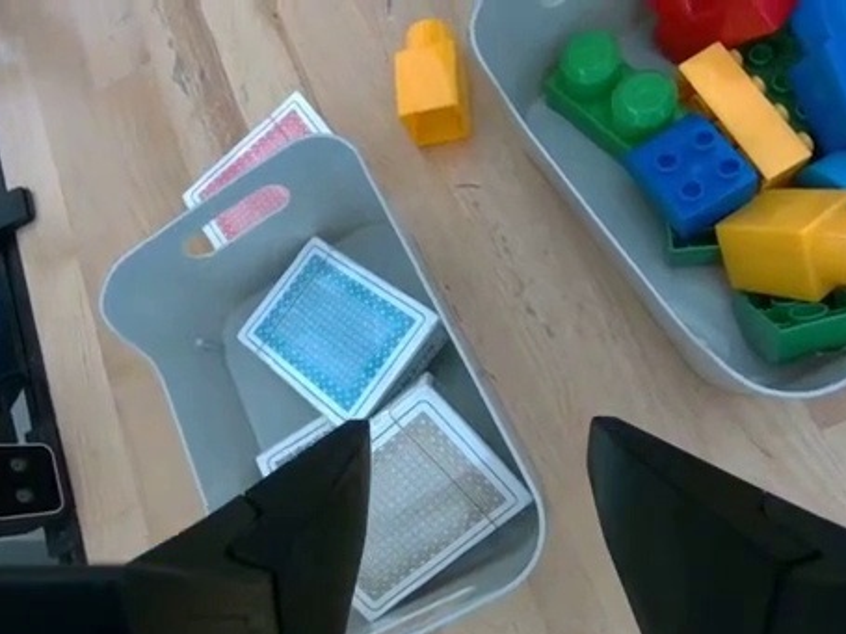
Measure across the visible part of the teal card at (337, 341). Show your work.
Physical size: about 6.5 cm
Edges: (297, 392), (385, 281)
Apparent size = sqrt((385 - 297)^2 + (392 - 281)^2) = 142 px
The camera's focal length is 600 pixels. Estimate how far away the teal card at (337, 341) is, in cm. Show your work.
Distance from the camera = focal length * physical size / apparent size = 600 * 6.5 / 142 = 27.5 cm
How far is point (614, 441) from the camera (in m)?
0.093
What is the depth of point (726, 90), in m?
0.248
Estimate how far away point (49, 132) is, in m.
0.416
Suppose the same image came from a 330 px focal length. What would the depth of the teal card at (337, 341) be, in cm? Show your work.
Distance from the camera = focal length * physical size / apparent size = 330 * 6.5 / 142 = 15.1 cm
